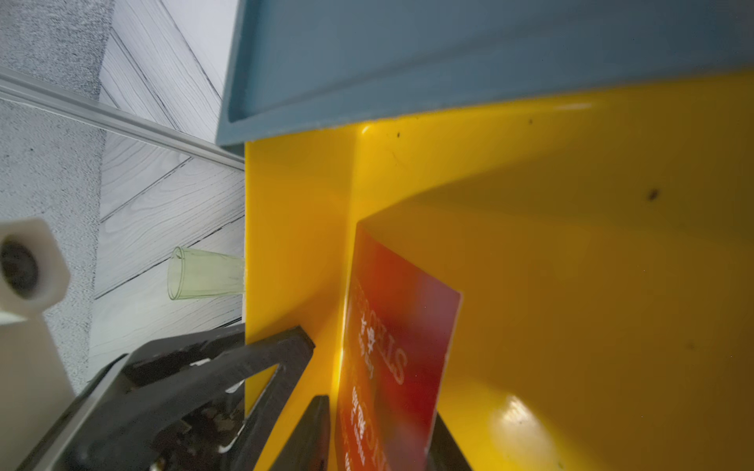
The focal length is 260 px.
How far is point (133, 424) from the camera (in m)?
0.081
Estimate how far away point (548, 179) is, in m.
0.085
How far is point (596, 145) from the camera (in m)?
0.077
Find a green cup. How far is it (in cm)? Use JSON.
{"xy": [205, 273], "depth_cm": 43.7}
